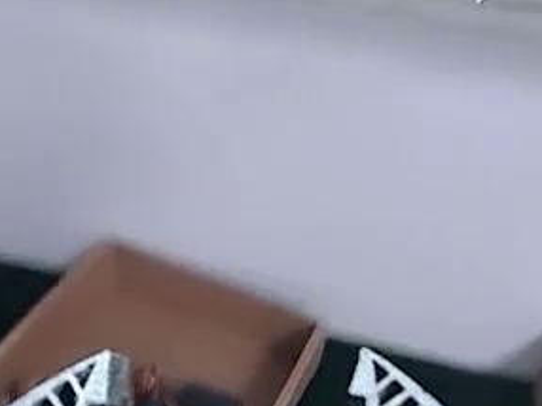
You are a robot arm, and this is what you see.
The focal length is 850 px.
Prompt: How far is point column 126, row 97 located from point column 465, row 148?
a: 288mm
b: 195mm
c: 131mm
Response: b

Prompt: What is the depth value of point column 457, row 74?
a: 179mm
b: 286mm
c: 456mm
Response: c

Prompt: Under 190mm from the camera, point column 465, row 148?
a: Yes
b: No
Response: b

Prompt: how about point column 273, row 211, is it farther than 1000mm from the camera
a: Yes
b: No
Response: b

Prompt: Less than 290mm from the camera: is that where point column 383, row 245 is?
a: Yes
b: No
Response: b

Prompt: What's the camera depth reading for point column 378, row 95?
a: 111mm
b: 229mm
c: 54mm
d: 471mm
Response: d

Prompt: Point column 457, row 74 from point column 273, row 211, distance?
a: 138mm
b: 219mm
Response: a

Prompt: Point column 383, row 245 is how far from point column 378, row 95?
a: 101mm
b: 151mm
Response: a

